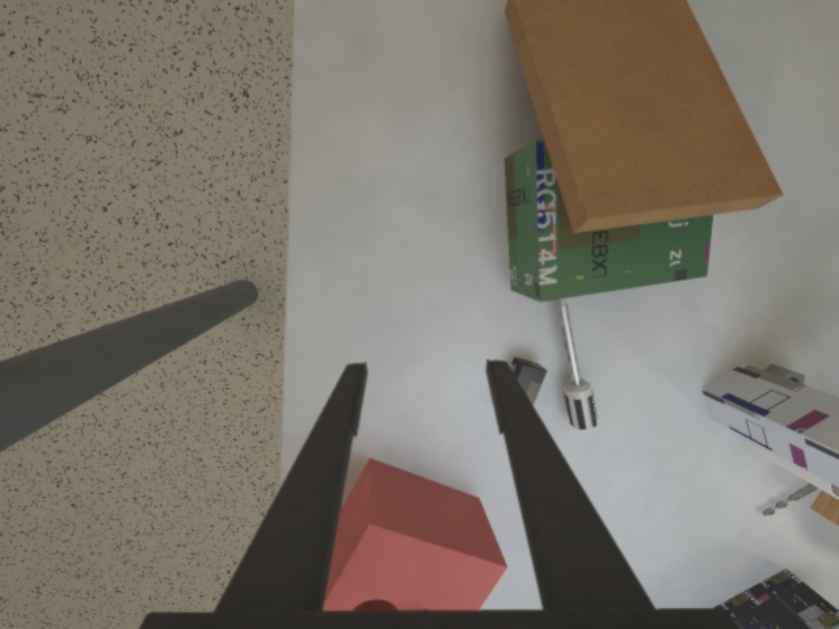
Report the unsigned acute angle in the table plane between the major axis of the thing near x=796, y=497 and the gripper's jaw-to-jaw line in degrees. 27
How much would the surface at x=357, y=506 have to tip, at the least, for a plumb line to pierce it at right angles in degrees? 90
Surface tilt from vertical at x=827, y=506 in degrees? 0
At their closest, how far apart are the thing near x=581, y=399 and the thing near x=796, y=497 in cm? 28.2
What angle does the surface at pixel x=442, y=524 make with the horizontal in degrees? 90
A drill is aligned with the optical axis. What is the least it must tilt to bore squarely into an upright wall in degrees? 74
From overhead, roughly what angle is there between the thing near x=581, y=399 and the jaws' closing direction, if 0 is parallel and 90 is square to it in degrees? 75
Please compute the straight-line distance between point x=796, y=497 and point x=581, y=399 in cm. 34.0
